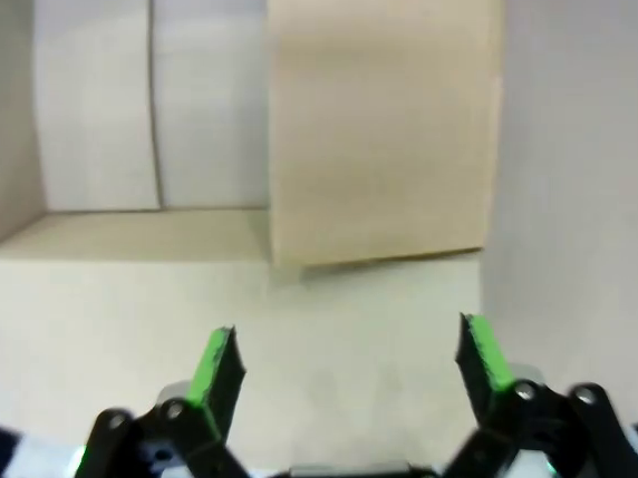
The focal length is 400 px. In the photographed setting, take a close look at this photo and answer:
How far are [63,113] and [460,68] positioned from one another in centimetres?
31.4

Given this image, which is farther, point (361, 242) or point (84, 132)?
point (84, 132)

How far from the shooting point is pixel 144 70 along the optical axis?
285 millimetres

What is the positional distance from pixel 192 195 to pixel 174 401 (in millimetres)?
243

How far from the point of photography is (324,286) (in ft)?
0.721

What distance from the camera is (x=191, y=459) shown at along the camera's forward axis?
80 millimetres

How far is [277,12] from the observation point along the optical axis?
6.13 inches

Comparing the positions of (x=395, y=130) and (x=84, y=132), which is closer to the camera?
(x=395, y=130)

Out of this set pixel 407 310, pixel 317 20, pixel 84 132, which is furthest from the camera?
pixel 84 132

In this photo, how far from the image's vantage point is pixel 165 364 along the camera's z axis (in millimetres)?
237

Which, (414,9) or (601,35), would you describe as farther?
(601,35)

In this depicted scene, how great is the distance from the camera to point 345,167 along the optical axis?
18.4 centimetres

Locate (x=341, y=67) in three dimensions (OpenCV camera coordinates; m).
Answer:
(0.010, -0.076, 0.169)

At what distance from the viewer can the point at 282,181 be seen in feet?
0.594

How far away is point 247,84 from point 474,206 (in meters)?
0.195

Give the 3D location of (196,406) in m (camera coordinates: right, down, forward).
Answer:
(-0.033, 0.044, 0.098)

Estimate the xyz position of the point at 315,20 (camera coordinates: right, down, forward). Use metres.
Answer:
(-0.003, -0.095, 0.159)

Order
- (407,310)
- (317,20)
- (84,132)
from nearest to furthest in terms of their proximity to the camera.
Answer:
(317,20), (407,310), (84,132)

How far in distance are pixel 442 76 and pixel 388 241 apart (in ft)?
0.281

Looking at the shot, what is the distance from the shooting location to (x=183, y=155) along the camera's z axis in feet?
1.021

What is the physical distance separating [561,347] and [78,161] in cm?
49.7

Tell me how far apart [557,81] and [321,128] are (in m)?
0.238

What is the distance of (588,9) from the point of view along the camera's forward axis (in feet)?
0.849
